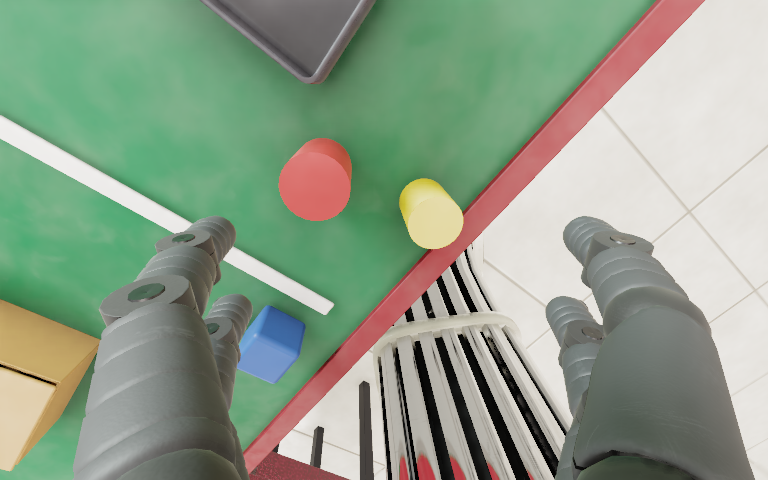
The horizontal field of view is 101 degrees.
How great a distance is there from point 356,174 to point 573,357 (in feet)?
0.643

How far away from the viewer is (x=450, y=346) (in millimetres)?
493

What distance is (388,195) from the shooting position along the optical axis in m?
0.268

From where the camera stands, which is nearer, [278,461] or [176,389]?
[176,389]

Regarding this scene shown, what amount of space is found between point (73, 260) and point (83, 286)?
2.6cm

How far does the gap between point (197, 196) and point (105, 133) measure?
0.071 metres

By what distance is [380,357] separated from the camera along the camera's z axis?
0.542m

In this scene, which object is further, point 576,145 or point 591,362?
point 576,145

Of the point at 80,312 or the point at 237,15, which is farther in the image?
the point at 80,312

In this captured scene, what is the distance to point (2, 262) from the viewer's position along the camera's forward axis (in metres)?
0.266

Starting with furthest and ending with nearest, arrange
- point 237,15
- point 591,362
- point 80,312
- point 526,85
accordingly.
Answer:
point 80,312 > point 526,85 > point 237,15 > point 591,362

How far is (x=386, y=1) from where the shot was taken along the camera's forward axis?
210 mm

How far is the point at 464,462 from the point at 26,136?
474 mm

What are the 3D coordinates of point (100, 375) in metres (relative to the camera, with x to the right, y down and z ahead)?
(-0.048, 0.023, 0.054)

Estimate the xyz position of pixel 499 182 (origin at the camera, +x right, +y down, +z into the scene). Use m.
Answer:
(0.095, -0.047, 0.262)

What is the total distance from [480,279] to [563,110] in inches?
17.92

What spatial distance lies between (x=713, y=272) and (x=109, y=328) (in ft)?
6.179

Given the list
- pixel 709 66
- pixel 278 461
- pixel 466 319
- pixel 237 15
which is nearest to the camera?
pixel 237 15

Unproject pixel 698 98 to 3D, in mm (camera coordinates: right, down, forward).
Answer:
(988, -445, 1004)

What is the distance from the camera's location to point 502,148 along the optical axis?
0.258 meters

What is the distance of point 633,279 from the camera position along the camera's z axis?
0.079 metres

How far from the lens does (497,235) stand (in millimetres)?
1157

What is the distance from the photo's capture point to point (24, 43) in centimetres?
20.5
